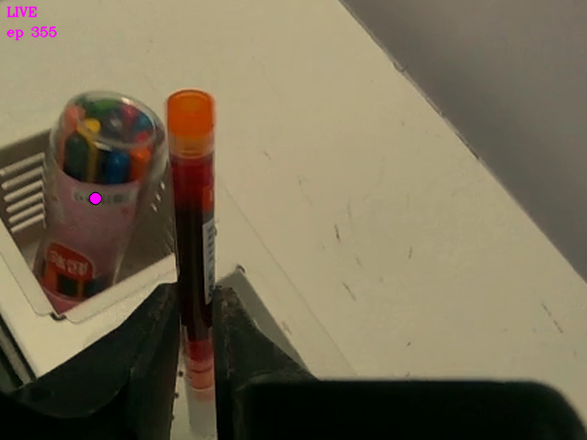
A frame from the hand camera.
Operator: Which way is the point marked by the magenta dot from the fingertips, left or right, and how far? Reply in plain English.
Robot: For the point marked by the magenta dot: 4.3 centimeters to the left.
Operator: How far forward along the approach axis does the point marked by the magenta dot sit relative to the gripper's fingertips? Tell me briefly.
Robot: 6.6 centimeters along the approach axis.
